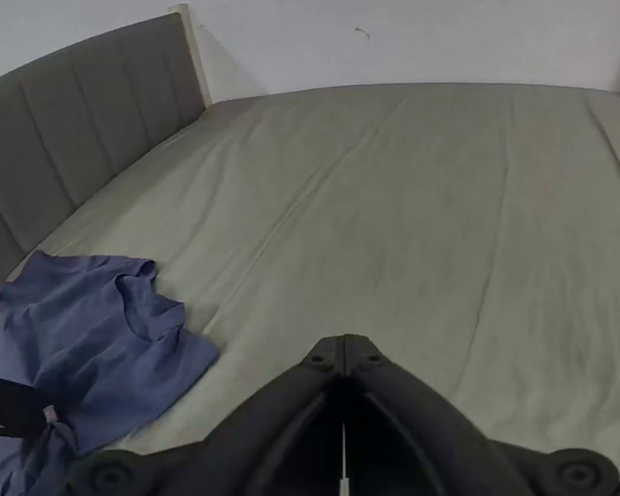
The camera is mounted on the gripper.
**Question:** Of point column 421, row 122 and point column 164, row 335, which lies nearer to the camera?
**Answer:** point column 164, row 335

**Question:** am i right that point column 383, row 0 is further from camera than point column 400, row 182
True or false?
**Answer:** true

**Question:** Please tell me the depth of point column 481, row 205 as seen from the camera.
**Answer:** 406 mm

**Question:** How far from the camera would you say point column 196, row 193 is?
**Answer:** 583 mm

